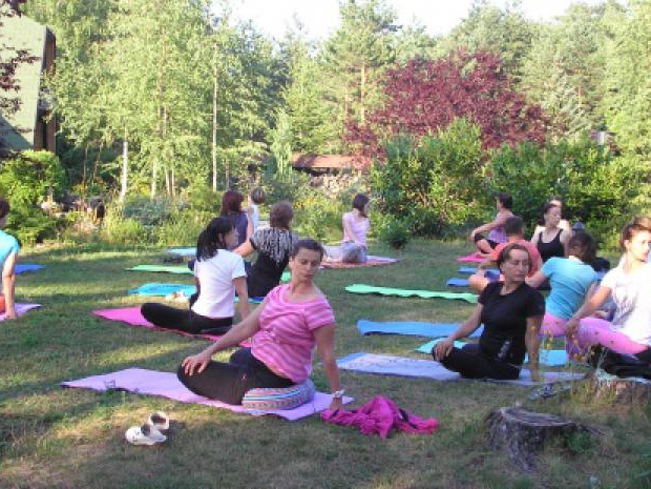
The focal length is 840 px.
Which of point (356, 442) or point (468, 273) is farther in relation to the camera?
point (468, 273)

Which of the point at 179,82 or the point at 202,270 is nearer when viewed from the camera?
the point at 202,270

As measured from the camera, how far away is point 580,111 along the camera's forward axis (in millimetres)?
48446

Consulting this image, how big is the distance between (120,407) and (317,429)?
127cm

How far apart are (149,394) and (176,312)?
2.29m

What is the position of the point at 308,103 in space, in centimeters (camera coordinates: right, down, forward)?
(-101, -817, 4855)

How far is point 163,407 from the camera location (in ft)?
17.0

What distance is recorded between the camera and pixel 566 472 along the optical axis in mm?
4172

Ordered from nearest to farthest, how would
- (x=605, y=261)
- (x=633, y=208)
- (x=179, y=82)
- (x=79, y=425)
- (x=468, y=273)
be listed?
(x=79, y=425)
(x=605, y=261)
(x=468, y=273)
(x=633, y=208)
(x=179, y=82)

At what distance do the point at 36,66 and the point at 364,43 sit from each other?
26413mm

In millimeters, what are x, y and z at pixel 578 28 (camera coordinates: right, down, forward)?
(18126, -15458, 60507)

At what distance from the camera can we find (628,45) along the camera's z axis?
38453mm

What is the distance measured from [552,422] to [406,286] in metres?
7.19

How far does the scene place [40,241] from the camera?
15.2 m

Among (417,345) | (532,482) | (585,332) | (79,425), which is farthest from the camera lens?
(417,345)

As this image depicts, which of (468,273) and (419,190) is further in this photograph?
(419,190)

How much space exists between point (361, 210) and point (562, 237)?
4.29 metres

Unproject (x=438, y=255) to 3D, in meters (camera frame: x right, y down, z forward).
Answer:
(2.13, 0.20, 15.87)

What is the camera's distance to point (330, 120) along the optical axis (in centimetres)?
4833

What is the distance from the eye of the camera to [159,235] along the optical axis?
1680cm

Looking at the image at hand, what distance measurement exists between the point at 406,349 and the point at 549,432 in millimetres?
3077

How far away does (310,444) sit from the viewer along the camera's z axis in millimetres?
4597

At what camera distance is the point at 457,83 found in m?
29.5
